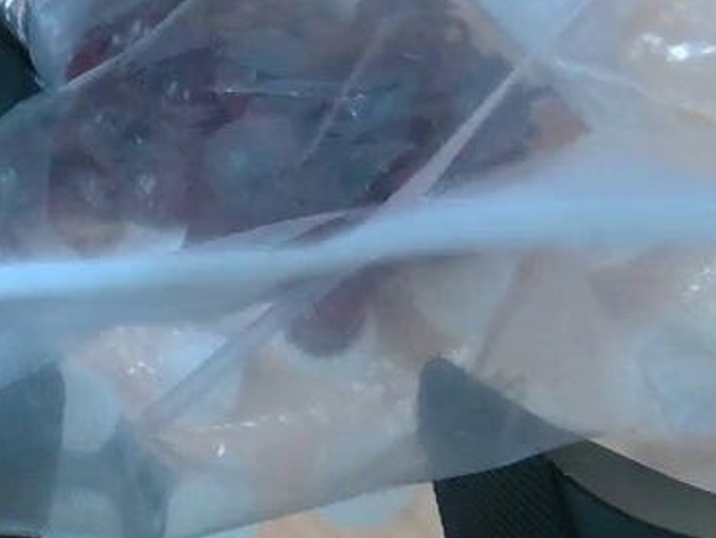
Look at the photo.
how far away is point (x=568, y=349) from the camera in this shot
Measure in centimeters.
19.3cm
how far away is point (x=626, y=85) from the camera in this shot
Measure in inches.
7.5in
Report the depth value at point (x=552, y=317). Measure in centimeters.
19.1cm
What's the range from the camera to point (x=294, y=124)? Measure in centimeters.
15.1cm
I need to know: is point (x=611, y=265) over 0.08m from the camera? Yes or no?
yes
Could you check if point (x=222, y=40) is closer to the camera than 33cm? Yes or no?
yes
